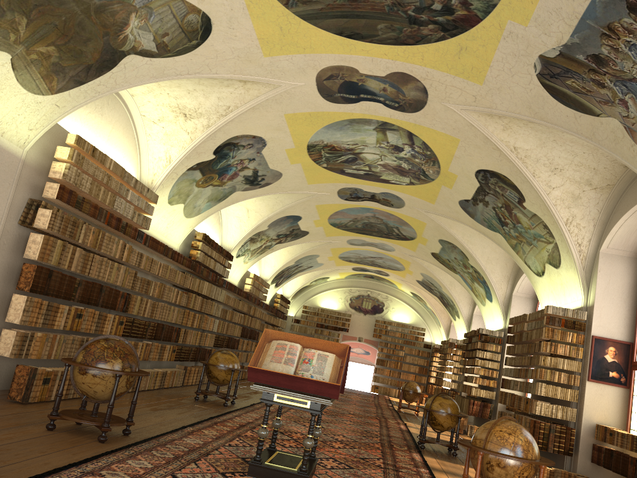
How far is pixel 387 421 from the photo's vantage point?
18597 mm

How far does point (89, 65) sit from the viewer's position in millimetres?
9396

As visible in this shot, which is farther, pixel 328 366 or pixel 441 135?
pixel 441 135

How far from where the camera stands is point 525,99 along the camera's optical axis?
32.7 feet

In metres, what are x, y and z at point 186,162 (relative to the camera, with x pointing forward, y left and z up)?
(14.11, 3.37, 2.23)

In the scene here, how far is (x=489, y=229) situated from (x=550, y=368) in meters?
4.55

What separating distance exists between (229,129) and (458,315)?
761 inches

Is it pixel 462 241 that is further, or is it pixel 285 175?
pixel 462 241

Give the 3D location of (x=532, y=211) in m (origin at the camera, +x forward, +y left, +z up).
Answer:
(13.47, -5.22, 0.95)

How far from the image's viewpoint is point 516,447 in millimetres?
7122

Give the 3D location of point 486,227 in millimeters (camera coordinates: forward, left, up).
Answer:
(16800, -5125, 687)

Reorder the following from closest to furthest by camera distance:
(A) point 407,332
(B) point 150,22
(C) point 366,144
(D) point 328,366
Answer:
(D) point 328,366 < (B) point 150,22 < (C) point 366,144 < (A) point 407,332

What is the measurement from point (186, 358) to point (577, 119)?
13611 millimetres

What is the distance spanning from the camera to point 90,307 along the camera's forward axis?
1280 centimetres

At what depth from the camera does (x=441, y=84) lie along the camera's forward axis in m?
10.9

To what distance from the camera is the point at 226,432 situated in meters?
10.3

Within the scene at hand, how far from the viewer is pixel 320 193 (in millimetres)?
19602

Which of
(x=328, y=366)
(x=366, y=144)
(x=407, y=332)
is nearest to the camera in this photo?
(x=328, y=366)

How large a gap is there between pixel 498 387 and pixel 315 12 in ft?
50.1

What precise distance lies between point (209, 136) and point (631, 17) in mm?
9288

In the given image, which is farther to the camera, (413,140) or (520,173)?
(413,140)

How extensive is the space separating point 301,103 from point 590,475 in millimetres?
10281

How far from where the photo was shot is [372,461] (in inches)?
405
